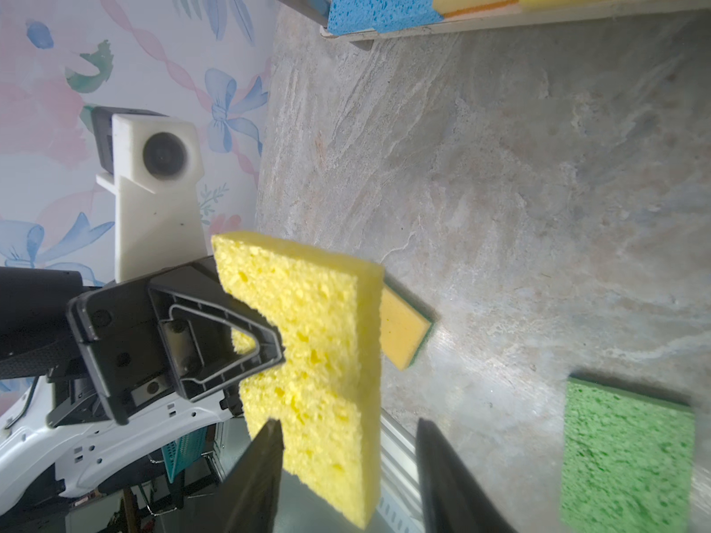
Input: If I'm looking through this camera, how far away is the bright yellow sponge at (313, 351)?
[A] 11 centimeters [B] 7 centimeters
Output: [A]
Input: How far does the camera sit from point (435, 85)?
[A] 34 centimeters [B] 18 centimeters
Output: [A]
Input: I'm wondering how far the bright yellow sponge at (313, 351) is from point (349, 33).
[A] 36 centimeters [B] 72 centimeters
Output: [A]
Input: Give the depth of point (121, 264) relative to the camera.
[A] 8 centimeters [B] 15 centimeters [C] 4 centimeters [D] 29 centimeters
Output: [B]
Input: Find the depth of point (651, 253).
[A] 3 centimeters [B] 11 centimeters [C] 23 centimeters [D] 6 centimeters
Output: [C]
